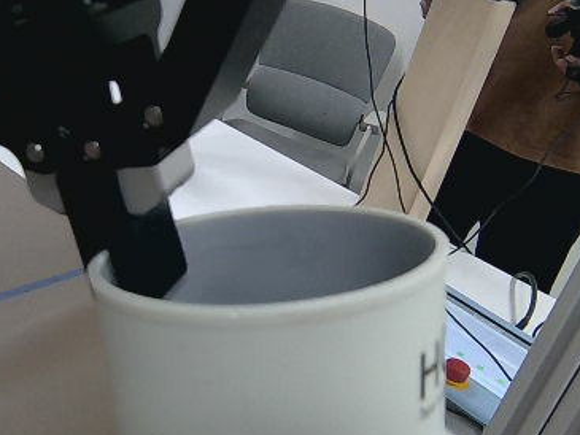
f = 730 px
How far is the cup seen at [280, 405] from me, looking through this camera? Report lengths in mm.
Roughly 155 millimetres.
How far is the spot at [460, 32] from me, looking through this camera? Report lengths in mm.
Roughly 1121 millimetres.
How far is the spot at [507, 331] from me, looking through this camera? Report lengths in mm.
Roughly 979 millimetres.
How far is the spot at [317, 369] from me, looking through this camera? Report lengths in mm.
Roughly 154 millimetres.
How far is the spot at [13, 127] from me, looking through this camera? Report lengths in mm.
Roughly 184 millimetres.
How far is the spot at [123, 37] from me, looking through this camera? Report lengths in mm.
Roughly 172 millimetres.
